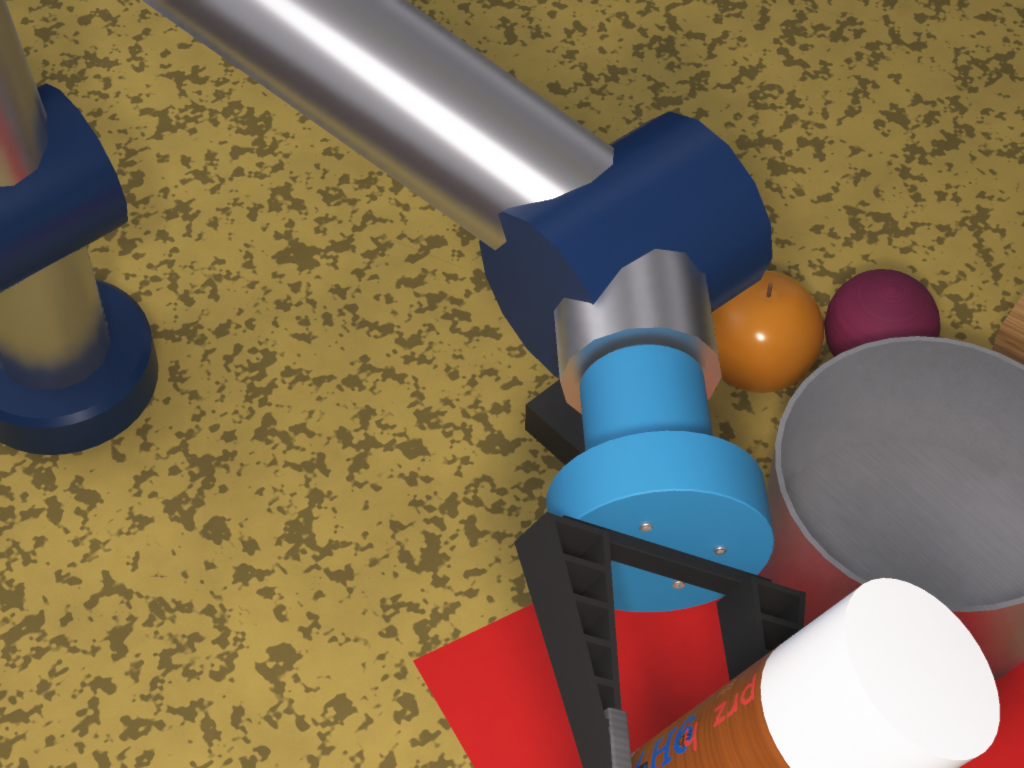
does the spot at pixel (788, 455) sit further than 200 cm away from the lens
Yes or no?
no

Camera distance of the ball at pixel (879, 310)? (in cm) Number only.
106.0

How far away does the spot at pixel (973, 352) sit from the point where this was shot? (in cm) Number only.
100.6

